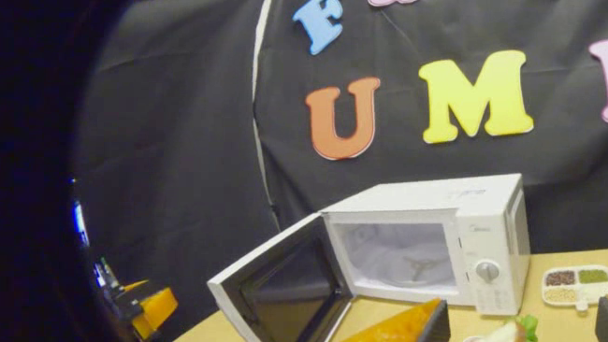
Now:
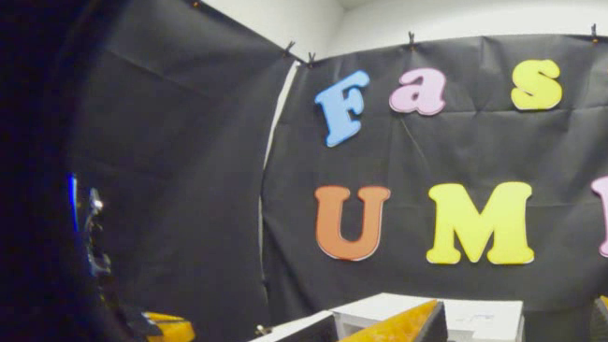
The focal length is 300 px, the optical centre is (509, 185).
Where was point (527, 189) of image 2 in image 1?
[520, 56]
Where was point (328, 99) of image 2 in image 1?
[306, 14]
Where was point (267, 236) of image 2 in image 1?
[267, 159]
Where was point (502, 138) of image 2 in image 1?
[489, 11]
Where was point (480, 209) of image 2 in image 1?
[473, 81]
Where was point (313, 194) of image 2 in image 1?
[304, 102]
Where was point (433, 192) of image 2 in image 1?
[423, 72]
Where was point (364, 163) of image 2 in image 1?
[350, 59]
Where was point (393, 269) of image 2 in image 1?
[389, 157]
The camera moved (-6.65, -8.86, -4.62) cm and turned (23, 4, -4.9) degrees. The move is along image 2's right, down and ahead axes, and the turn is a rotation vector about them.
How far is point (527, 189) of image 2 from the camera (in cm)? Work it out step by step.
In image 1: (520, 56)
Lens distortion: too large to triangulate
Depth by eye ≈ 97.7 cm
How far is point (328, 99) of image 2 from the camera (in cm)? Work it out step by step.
In image 1: (306, 14)
Lens distortion: too large to triangulate
Depth by eye ≈ 102.6 cm
